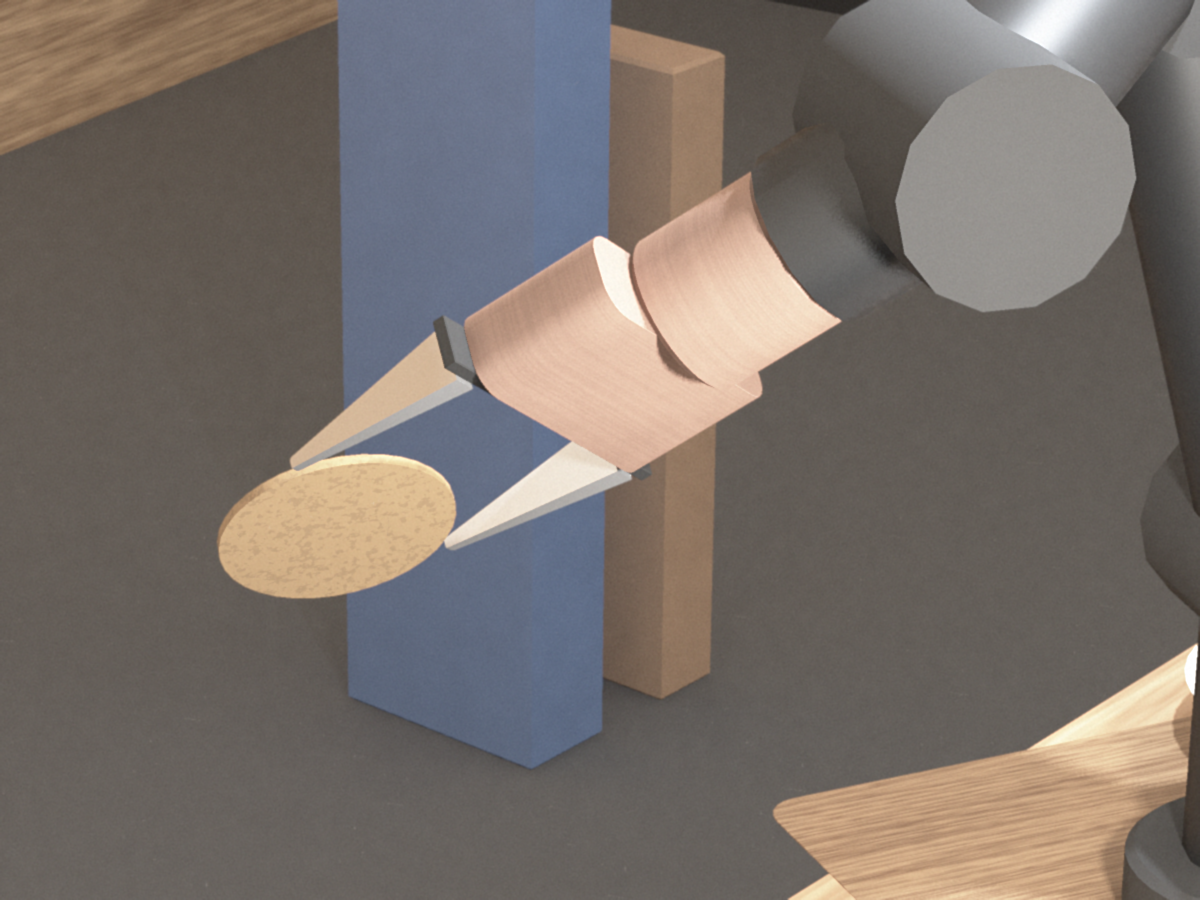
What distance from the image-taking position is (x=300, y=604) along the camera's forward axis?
148.86 inches

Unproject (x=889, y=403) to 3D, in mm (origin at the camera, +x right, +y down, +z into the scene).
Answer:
(313, -50, 4264)

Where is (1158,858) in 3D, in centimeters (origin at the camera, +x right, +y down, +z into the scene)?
(25.2, 18.4, 178.0)

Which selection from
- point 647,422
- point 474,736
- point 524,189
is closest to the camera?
point 647,422

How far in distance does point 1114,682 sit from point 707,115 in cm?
67.4

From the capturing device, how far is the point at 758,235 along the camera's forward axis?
1466 mm

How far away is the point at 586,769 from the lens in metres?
3.475

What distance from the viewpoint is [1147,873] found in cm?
177.0

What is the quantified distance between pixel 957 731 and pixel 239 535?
80.64 inches

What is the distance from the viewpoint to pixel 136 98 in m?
5.202

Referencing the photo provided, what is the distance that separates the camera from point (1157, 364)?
4.377 meters

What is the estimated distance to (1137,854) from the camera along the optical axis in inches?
70.22

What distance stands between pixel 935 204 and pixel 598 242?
0.142m

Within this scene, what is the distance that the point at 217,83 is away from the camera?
5.273 m

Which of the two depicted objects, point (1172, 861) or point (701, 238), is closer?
point (701, 238)

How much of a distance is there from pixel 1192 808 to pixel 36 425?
8.422 ft

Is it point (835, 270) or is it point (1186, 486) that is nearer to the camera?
point (835, 270)
